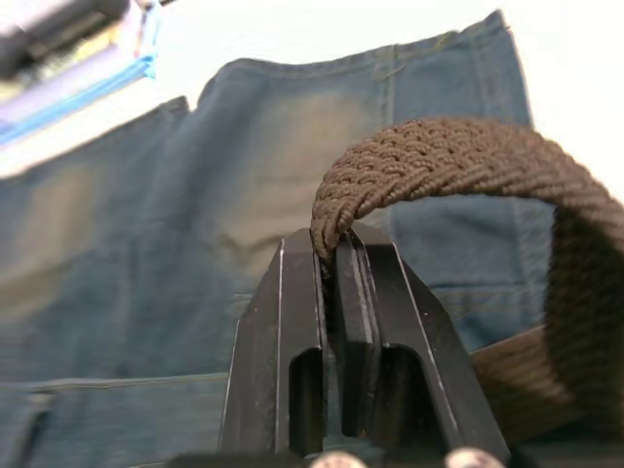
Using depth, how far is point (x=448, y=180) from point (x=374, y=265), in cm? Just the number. 2.0
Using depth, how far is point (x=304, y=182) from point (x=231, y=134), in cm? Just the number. 9.2
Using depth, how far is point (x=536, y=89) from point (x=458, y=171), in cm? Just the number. 22.0
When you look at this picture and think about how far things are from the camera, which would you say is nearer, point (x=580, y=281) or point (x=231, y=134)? point (x=580, y=281)
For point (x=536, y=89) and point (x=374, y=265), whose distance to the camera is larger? point (x=536, y=89)
